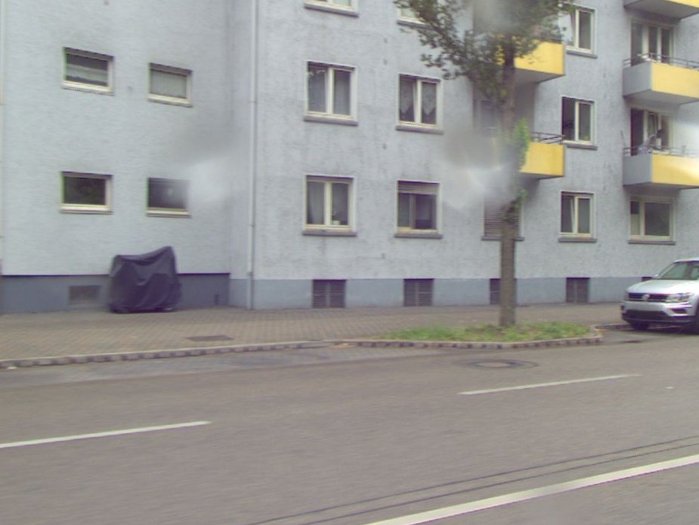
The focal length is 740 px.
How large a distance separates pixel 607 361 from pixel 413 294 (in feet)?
32.9

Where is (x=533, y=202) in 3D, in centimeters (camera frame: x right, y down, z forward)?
(535, -168, 2170)

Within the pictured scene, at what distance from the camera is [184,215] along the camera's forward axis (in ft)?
60.1

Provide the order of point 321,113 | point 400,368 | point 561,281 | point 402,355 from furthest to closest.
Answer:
point 561,281 → point 321,113 → point 402,355 → point 400,368

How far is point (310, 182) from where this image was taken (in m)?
18.8

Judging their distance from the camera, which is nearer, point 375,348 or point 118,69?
point 375,348

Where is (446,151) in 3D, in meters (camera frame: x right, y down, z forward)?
(2.66, -2.92, 20.27)

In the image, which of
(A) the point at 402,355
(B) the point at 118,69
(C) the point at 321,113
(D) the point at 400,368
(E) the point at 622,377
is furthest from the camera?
(C) the point at 321,113

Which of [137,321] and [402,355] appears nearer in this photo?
[402,355]

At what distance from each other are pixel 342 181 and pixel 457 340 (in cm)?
749

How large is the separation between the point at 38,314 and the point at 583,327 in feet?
35.3

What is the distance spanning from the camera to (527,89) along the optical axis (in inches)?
854

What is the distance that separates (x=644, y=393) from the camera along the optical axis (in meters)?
7.80

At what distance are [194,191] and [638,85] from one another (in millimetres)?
13674

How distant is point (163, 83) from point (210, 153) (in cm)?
197

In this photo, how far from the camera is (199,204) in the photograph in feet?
61.0

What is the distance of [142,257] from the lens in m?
16.8

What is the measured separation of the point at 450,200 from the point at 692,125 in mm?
10213

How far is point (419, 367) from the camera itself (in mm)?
9623

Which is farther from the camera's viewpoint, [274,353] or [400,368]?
[274,353]

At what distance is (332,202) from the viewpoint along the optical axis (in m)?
19.3

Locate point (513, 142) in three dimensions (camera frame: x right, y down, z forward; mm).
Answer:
(3092, -2170, 13971)

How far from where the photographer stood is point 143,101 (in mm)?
17568
